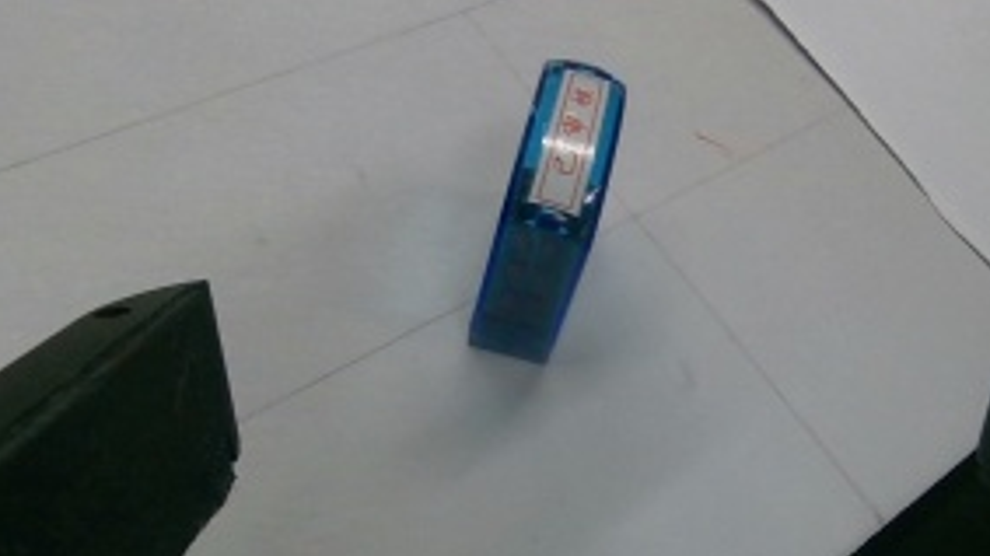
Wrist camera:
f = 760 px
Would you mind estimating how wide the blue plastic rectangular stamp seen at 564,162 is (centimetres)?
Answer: 1.8 centimetres.
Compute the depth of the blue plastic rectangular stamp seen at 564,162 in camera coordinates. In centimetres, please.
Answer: 15.1 centimetres.
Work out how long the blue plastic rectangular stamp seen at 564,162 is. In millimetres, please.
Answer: 70 millimetres.
